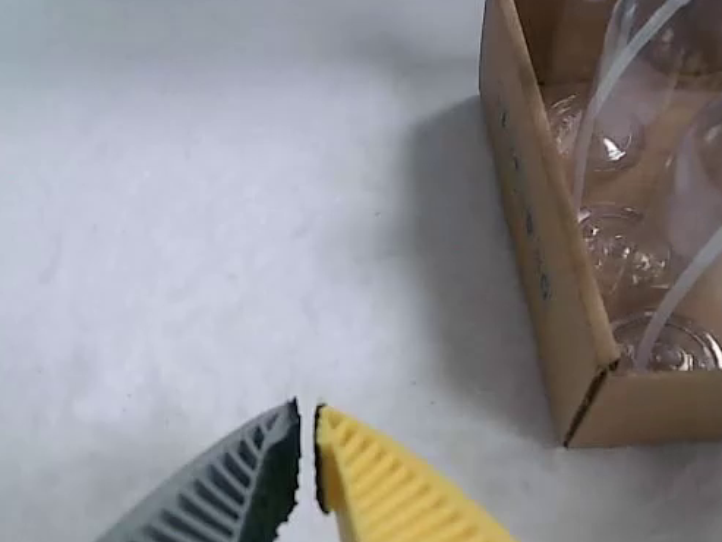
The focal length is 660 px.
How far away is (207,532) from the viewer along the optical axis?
0.297 ft

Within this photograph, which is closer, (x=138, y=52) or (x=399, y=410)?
(x=399, y=410)

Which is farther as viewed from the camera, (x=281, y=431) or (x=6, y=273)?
(x=6, y=273)

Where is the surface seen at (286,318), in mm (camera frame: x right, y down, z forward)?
(-31, 20, 270)

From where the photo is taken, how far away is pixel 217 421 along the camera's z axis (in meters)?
0.251

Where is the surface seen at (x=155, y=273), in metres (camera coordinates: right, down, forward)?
(-0.088, 0.001, 0.284)

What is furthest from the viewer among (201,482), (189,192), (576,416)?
(189,192)

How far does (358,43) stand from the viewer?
1.140 ft

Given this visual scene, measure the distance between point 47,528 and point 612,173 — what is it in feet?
0.879

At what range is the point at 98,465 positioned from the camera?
244mm

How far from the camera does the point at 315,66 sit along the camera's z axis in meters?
0.341

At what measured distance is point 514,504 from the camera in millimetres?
230

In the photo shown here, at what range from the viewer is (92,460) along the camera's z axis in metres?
0.245

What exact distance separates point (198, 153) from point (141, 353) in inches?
4.04

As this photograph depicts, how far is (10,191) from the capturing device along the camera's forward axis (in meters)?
0.309

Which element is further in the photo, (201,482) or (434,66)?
(434,66)

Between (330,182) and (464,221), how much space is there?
0.209ft

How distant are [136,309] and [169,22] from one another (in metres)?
0.176

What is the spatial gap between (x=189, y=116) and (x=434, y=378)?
178mm

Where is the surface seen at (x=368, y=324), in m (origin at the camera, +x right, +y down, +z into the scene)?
(0.003, 0.022, 0.267)

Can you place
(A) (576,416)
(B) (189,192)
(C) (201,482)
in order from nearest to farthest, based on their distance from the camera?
(C) (201,482) < (A) (576,416) < (B) (189,192)

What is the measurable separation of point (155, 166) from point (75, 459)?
0.452ft

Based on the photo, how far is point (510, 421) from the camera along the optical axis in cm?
24.5
